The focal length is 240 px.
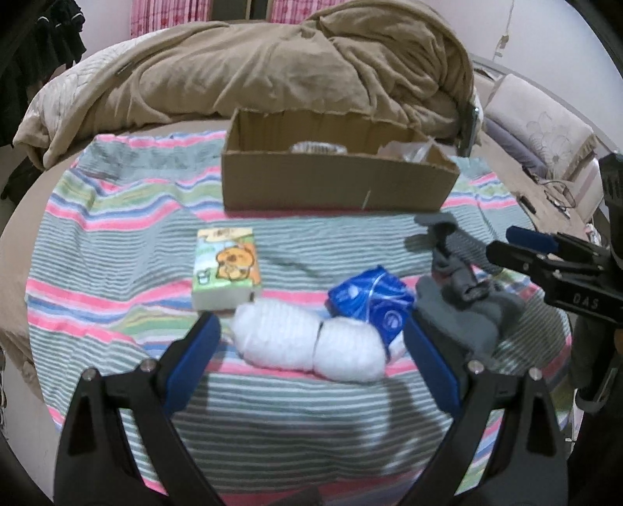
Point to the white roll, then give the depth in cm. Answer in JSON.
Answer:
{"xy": [312, 343], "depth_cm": 11.7}

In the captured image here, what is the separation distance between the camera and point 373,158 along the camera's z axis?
0.194m

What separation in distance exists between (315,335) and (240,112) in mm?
264

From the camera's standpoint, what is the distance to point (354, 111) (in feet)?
0.885

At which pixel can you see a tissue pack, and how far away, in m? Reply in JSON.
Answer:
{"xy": [226, 268], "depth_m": 0.145}

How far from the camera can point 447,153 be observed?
538 millimetres

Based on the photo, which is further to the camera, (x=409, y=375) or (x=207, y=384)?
(x=409, y=375)

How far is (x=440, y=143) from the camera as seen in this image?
1.871ft

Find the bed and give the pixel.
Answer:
(115,100)

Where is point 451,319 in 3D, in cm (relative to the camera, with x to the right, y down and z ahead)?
(10.4, 5.0, 14.8)

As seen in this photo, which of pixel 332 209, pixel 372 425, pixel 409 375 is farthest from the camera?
pixel 332 209

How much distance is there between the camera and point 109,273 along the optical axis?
0.176m

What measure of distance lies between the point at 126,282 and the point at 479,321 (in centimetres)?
29.6

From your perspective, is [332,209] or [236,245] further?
[332,209]

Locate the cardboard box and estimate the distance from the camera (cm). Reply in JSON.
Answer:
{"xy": [335, 186], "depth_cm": 21.8}

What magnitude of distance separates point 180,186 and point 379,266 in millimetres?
244

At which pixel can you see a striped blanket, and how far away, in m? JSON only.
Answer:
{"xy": [117, 241], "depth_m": 0.194}

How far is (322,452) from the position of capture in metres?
0.086

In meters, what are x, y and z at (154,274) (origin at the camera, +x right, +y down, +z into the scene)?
(-0.127, 0.018, 0.165)

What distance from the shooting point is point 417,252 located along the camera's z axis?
0.227 m

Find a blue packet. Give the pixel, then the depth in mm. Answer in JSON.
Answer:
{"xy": [374, 300], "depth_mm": 175}

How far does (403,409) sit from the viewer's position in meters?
0.107

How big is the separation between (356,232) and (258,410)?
0.174 metres
